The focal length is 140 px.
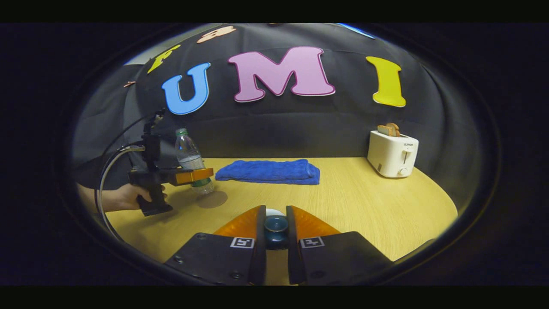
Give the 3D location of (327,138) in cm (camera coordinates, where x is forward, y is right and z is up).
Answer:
(53.5, 23.3, 13.9)

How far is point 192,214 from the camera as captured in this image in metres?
0.31

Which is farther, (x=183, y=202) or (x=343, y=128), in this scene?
(x=343, y=128)

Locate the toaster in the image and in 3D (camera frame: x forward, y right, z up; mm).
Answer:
(392,153), at (302, 359, 50)

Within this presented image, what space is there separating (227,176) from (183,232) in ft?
0.93

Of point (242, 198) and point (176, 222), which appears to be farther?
point (242, 198)

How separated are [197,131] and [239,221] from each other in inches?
26.96

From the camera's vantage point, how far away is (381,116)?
40.3 centimetres

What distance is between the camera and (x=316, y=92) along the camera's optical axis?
426mm

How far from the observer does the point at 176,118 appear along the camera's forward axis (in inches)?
23.67

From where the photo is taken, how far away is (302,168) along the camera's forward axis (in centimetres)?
46.2

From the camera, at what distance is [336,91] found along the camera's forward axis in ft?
1.33

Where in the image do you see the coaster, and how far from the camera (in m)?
(211, 198), 0.378 m

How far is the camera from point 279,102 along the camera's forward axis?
0.48 meters

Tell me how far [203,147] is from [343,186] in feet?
2.27

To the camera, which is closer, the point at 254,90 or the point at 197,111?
the point at 254,90

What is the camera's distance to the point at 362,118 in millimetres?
440

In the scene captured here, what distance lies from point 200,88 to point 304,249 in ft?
2.29

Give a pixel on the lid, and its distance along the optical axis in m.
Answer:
(276, 224), 0.112 m

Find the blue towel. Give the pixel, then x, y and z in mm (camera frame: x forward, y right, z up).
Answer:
(269, 171), at (478, -5, -12)

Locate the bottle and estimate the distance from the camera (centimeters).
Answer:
(191,160), 30.1 centimeters

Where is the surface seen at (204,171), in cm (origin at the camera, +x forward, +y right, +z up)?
(31.8, -16.1, -1.0)
